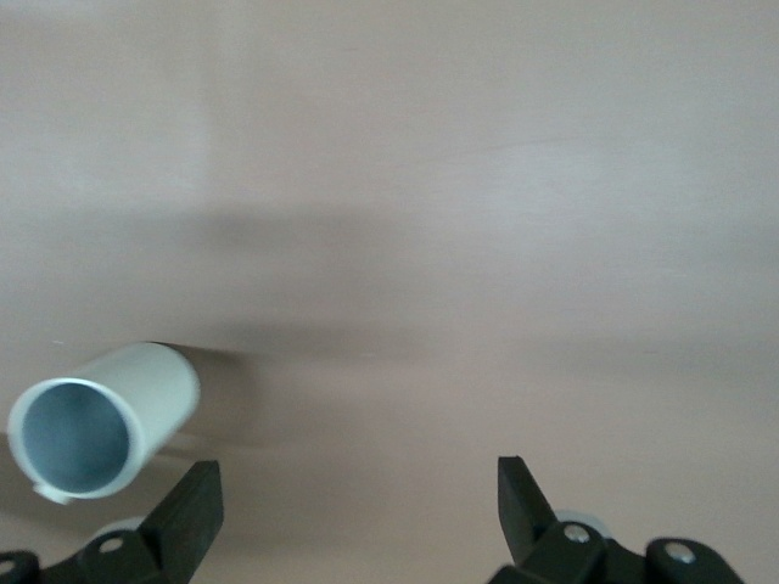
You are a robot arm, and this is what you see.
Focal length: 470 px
(1) What is the depth gap between the gripper fingertips and the white cup, along the approach direction only?
a. 18 centimetres
b. 9 centimetres
c. 12 centimetres
d. 27 centimetres
Solution: a.
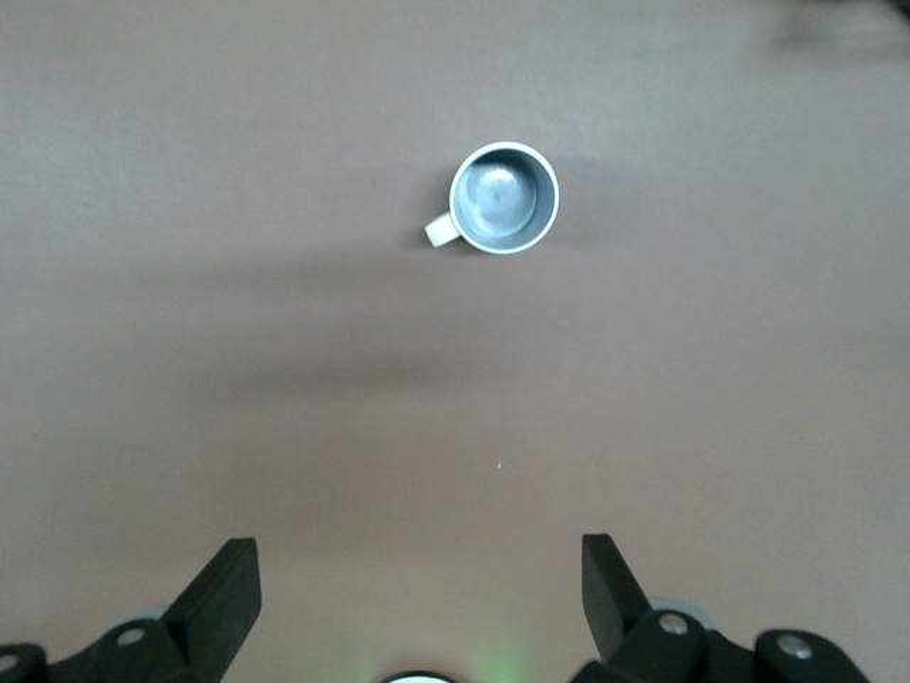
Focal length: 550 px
(2) What is the depth gap between the gripper fingertips and the cup, along the approach direction only?
a. 24 centimetres
b. 36 centimetres
Solution: b.
